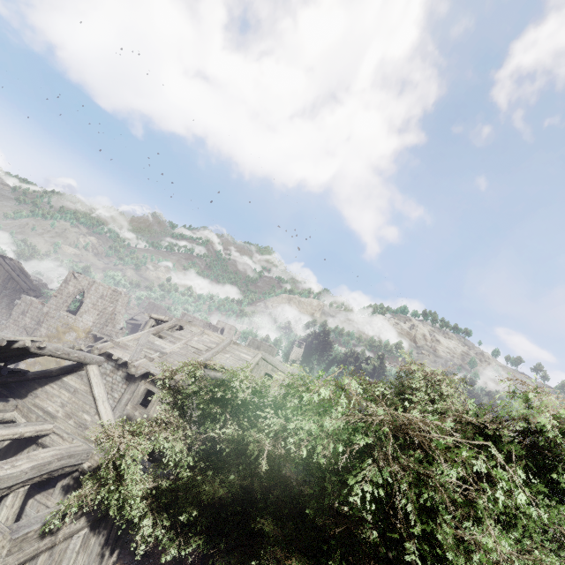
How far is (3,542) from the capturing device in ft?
20.5

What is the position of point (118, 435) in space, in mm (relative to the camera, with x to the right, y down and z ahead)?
(-3888, 3636, 6707)

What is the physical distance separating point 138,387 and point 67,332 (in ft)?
66.9

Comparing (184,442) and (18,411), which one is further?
(18,411)

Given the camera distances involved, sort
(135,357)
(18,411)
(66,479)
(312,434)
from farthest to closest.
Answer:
(135,357) > (18,411) > (66,479) > (312,434)

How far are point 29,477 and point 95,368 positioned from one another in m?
4.22

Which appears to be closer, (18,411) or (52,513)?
(52,513)

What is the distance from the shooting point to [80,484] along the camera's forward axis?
1051 centimetres

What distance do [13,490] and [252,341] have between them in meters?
43.2

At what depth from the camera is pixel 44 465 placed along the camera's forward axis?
8.98m

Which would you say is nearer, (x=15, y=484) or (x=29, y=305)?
(x=15, y=484)

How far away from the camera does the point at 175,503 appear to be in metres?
7.16

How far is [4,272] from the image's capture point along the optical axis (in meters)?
36.2

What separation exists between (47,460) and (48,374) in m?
4.42

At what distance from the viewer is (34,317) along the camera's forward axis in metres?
31.7

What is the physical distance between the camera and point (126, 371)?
15391mm

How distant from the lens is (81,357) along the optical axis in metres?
11.6

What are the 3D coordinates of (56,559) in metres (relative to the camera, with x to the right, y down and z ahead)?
(-6.01, 7.35, 7.50)

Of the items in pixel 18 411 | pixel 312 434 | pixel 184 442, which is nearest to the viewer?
pixel 312 434

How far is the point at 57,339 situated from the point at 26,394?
2098 cm

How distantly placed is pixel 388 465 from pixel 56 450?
11633 millimetres

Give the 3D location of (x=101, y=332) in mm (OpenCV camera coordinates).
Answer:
(-19998, 5498, 31141)

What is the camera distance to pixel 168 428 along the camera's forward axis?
8227 mm
